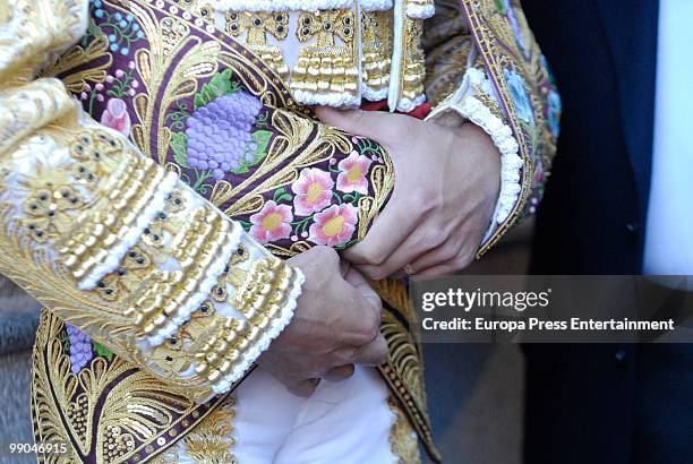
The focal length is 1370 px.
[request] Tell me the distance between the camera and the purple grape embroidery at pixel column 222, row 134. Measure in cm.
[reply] 80.5 cm
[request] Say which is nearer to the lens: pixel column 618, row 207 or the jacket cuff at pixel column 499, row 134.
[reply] the jacket cuff at pixel column 499, row 134
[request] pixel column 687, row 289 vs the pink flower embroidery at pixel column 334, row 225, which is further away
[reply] pixel column 687, row 289
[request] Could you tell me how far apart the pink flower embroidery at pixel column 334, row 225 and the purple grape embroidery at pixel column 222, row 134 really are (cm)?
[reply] 8.7 cm
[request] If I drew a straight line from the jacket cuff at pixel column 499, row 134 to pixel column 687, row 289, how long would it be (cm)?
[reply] 23.2 cm
